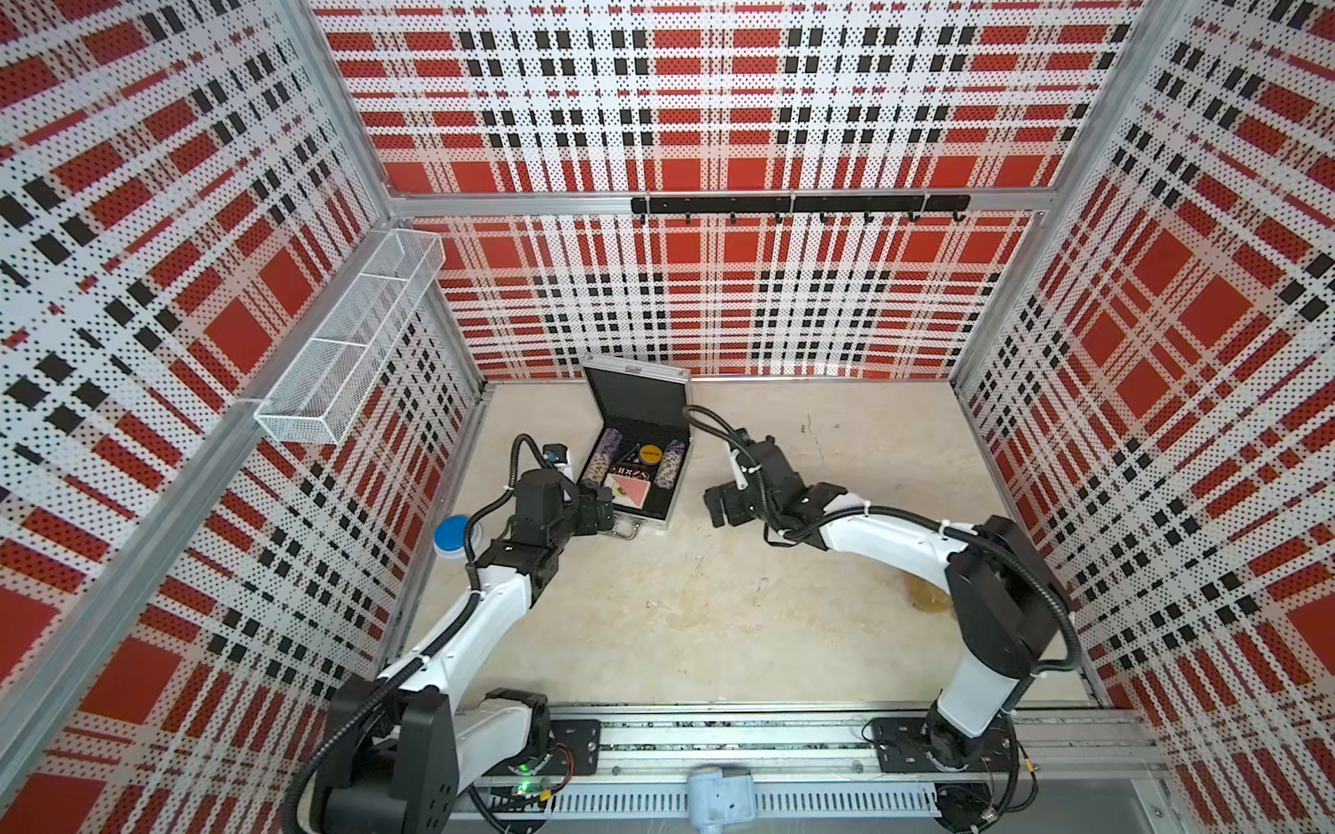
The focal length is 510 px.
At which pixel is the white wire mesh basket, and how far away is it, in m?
(319, 399), 0.693 m
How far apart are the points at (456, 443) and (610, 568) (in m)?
0.523
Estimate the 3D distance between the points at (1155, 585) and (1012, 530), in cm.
45.7
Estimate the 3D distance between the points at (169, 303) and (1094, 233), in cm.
128.5
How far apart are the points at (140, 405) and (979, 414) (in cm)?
140.4
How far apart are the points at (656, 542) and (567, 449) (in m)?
0.285
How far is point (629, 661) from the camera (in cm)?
83.3
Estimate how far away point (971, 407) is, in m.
1.235
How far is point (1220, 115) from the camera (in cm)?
64.6
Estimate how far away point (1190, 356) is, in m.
0.686
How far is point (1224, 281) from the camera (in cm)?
64.2
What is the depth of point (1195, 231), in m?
0.682
